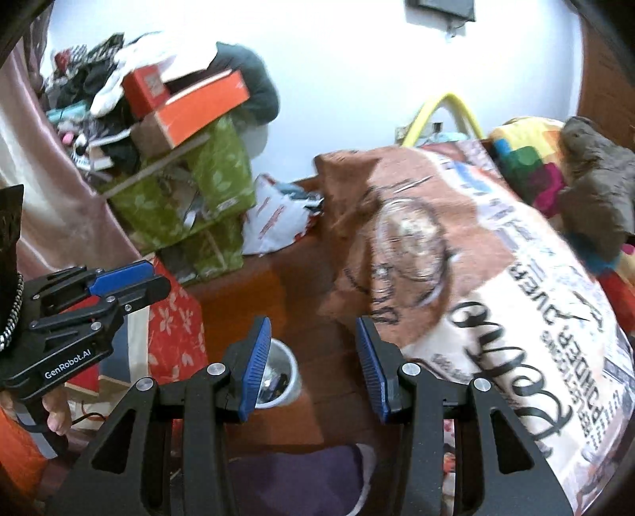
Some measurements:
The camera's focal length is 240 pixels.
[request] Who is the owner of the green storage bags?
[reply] The photo does not show who owns the green storage bags, so I cannot tell.
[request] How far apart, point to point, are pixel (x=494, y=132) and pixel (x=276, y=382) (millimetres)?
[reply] 1067 mm
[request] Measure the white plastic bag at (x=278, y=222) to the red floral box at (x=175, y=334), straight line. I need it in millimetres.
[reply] 561 mm
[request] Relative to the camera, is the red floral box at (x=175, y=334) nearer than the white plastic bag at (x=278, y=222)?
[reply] yep
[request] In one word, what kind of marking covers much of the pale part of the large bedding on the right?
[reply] Text
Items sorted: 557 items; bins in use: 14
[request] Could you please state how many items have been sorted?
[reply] A total of 557 items have been sorted.
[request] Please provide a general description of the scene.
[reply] The photo shows a cluttered room with a reddish-brown floor and a pale wall, seen from above a black gripper with blue-tipped jaws. On the left, clothes and boxes are piled on green bags beside a pink curtain. On the right lies printed bedding, with more colourful fabrics behind it.
